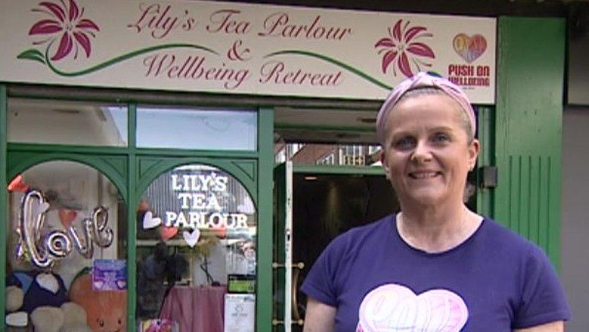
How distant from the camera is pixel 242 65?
4.87 metres

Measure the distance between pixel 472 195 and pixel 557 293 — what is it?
389 cm

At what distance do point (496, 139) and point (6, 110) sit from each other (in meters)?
3.36

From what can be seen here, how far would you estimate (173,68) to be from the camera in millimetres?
4793

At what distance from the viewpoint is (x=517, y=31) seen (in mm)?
5180

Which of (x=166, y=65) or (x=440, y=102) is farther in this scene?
(x=166, y=65)

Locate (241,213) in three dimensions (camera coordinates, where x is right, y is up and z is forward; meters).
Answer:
(-0.38, -0.34, 5.10)

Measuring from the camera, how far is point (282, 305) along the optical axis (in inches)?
202

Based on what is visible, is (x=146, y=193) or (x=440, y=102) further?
(x=146, y=193)

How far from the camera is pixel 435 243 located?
60.2 inches

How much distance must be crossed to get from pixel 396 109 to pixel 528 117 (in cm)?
396

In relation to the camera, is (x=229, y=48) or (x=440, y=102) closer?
(x=440, y=102)

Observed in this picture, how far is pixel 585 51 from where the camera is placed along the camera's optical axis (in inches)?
206

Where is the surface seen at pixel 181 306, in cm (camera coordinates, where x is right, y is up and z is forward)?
(-80, -99, 509)

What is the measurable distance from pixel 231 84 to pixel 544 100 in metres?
2.26

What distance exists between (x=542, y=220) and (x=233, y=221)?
224cm

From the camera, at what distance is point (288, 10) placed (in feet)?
16.2

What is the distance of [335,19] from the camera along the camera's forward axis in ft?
16.4

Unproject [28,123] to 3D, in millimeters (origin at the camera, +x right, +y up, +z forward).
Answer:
(-1771, 285, 4777)

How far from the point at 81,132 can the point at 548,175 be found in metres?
3.30

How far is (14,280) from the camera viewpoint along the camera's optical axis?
4754 millimetres
